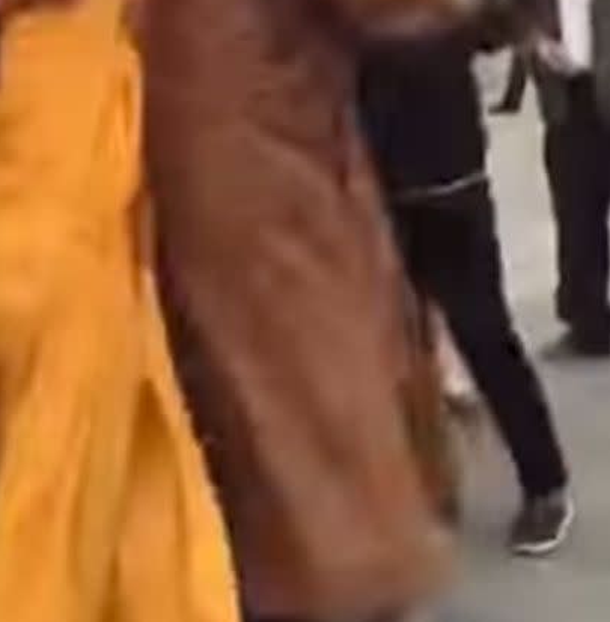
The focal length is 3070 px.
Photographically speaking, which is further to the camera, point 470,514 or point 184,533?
point 470,514

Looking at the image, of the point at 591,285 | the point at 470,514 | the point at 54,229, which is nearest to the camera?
the point at 54,229

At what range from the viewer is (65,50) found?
17.0 feet

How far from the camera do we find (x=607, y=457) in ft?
26.8

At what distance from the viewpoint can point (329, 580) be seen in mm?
5444

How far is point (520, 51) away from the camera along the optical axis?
9.25 metres

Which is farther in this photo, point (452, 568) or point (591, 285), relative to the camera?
point (591, 285)

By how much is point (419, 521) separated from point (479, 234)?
127 cm

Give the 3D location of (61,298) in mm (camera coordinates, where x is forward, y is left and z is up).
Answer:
(5197, 413, 20)

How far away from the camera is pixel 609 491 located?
25.4 feet

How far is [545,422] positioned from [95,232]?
6.64 feet

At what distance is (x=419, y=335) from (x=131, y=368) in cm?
79

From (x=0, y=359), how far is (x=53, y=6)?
61 centimetres

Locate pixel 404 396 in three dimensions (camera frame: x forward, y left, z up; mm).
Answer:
(5740, -186, -160)

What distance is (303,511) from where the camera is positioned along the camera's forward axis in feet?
18.0

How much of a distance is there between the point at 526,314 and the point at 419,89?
3842 millimetres

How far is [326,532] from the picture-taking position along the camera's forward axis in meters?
5.46

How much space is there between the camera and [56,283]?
519cm

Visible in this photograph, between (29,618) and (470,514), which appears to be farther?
(470,514)

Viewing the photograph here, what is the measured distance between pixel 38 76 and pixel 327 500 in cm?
94

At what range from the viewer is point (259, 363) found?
5.53 m

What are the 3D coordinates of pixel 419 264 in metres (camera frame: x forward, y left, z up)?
(6.67, -0.25, 0.10)

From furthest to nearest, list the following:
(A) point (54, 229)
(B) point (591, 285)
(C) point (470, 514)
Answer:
1. (B) point (591, 285)
2. (C) point (470, 514)
3. (A) point (54, 229)
